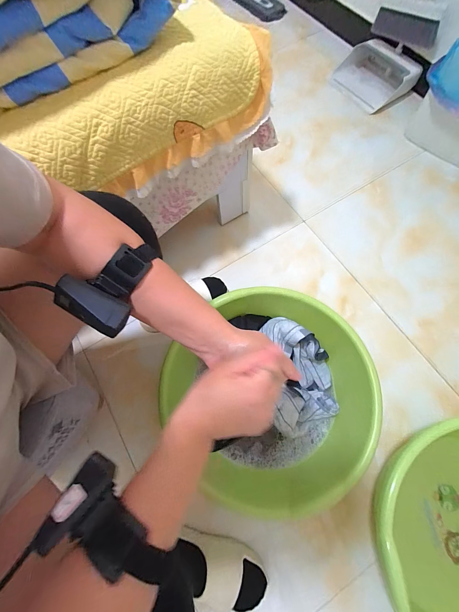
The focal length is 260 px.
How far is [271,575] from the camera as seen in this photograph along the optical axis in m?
0.571

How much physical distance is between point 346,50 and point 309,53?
0.172 metres

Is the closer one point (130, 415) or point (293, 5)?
point (130, 415)

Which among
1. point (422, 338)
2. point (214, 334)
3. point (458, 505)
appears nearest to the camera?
point (214, 334)

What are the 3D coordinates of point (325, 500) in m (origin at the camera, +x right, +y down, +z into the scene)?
(0.168, 0.341, 0.462)

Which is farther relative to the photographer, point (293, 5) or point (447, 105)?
point (293, 5)

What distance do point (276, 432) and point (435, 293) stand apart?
0.634 metres

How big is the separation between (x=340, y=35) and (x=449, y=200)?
877mm

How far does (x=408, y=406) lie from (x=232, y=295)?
0.521 m

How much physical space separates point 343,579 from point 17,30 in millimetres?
1092

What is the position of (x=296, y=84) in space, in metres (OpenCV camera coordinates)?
(0.301, -0.994, 1.183)

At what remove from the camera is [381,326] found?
742mm

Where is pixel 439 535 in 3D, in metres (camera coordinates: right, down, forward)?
(0.451, 0.494, 0.566)

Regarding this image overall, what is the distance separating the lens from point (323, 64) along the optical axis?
1138 millimetres

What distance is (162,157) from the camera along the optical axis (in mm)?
515

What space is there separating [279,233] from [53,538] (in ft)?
2.756

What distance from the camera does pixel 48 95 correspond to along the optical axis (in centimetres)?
43.4

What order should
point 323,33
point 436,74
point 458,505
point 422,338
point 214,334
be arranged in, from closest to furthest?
1. point 214,334
2. point 458,505
3. point 422,338
4. point 436,74
5. point 323,33

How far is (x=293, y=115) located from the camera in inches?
40.13

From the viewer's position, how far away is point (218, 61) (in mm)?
467

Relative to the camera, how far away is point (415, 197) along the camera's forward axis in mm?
895

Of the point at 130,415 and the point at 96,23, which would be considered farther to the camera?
the point at 130,415

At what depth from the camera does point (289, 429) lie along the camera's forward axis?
23.93 inches
